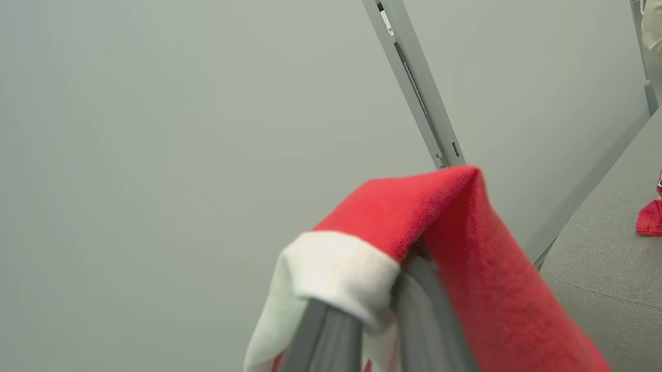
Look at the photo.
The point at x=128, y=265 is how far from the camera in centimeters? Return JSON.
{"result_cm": 50.7}
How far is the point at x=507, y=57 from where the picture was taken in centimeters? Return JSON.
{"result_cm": 82.0}
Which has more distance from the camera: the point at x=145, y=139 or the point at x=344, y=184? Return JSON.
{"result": "point at x=344, y=184"}
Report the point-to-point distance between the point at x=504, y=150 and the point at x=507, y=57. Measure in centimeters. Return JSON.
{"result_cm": 21.6}
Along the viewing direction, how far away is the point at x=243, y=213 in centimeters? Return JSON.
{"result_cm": 57.7}
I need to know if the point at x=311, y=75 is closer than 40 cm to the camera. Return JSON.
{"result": false}
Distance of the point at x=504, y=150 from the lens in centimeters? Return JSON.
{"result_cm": 85.2}
